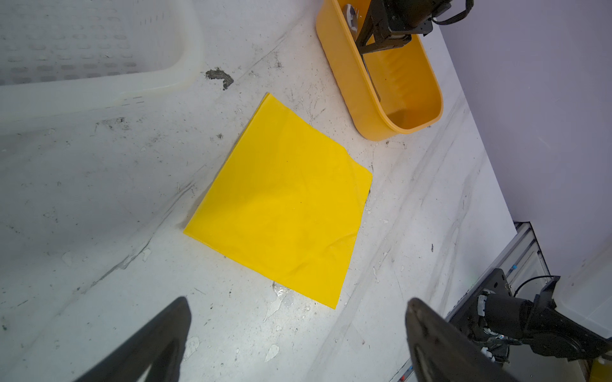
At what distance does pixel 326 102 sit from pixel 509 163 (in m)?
0.543

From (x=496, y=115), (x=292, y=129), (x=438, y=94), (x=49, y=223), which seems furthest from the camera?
(x=496, y=115)

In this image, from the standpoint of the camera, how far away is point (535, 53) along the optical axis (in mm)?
458

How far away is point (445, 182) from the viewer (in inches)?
17.11

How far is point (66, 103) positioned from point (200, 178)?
125mm

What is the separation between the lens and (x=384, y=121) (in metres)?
0.293

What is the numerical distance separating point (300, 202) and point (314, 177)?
0.041 meters

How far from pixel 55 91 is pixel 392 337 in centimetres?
41.5

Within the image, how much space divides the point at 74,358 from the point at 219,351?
4.43 inches

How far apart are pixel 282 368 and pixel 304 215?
0.162 metres

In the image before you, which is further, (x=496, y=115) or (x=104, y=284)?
(x=496, y=115)

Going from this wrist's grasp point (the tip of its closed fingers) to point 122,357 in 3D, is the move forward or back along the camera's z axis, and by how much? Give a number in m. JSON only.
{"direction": "back", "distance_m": 0.031}

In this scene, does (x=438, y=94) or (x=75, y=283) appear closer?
(x=75, y=283)

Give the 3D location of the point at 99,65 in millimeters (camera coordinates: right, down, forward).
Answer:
(-197, -113, 211)

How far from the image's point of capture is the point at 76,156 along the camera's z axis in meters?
0.197

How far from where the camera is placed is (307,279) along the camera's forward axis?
26.8 cm

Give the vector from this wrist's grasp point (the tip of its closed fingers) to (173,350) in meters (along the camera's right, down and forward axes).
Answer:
(-0.048, 0.008, -0.011)

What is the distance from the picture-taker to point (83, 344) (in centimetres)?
17.7

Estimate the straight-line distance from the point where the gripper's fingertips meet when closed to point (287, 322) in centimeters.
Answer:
18.4

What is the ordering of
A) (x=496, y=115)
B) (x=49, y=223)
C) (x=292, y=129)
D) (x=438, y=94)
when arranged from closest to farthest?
1. (x=49, y=223)
2. (x=292, y=129)
3. (x=438, y=94)
4. (x=496, y=115)

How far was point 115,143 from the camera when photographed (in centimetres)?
21.1

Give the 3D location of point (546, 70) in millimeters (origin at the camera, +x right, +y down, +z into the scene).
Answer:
(520, -231, 454)

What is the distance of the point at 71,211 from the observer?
189 millimetres

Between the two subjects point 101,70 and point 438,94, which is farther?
point 438,94

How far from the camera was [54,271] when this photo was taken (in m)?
0.178

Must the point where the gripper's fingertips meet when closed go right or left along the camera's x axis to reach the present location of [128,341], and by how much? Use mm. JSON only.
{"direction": "left", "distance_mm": 55}

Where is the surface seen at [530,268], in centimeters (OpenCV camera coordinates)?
(55.4, 18.1, 51.7)
